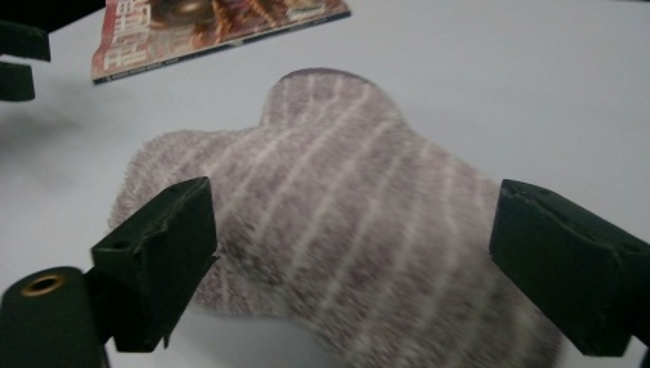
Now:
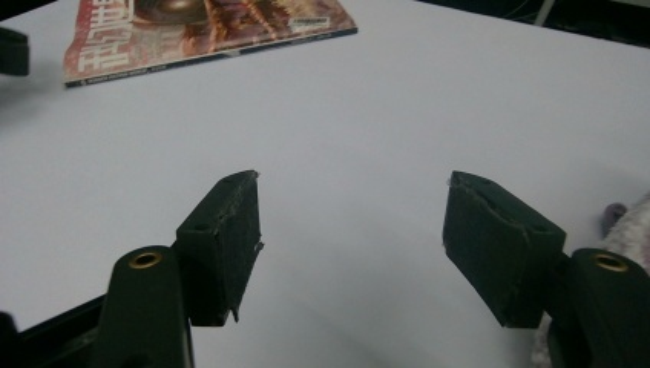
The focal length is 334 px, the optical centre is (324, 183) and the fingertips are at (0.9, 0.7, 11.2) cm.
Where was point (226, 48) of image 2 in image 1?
[230, 39]
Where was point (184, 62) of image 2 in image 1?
[194, 54]
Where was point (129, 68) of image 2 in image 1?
[146, 63]
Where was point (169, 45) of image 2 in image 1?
[180, 41]
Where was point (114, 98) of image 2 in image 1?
[134, 89]
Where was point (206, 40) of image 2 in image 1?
[212, 34]
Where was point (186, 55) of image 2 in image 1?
[195, 48]
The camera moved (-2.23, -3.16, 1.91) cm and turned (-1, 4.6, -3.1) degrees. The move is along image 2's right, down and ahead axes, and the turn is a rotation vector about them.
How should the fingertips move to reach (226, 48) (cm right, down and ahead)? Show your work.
Match in image 1: (230, 39)
Lens distortion: small
With the camera's turn undone = (230, 39) rotated by (1, -4.6, 3.1) degrees = (208, 22)
Shift in y = 22 - 48 = -26 px
Pixels from centre = 22 - 183 = -161 px
Depth = (focal length * move down - pixels from centre * move ahead) / shift = (334 * (-3.16) - (-161) * 1.91) / (-26) = (-1055.44 - (-307.51)) / (-26) = -747.93 / (-26) = 28.8 cm
Right of the camera ≈ -8.6 cm
Down from the camera ≈ -11.8 cm
Offset = (right, down, depth) - fingertips = (-8.6, -11.8, 28.8) - (0.9, 0.7, 11.2) = (-9.5, -12.5, 17.6) cm
Between the fingers? no
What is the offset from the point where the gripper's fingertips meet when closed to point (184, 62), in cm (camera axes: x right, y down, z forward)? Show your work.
Match in image 1: (194, 54)
Lens distortion: small
With the camera's turn undone = (194, 54) rotated by (1, -4.6, 3.1) degrees = (169, 35)
Shift in y = 35 - 62 = -27 px
Pixels from centre = 35 - 183 = -148 px
Depth = (focal length * move down - pixels from centre * move ahead) / shift = (334 * (-3.16) - (-148) * 1.91) / (-27) = (-1055.44 - (-282.68)) / (-27) = -772.76 / (-27) = 28.6 cm
Right of the camera ≈ -12.0 cm
Down from the camera ≈ -10.5 cm
Offset = (right, down, depth) - fingertips = (-12.0, -10.5, 28.6) - (0.9, 0.7, 11.2) = (-12.9, -11.2, 17.4) cm
Between the fingers? no
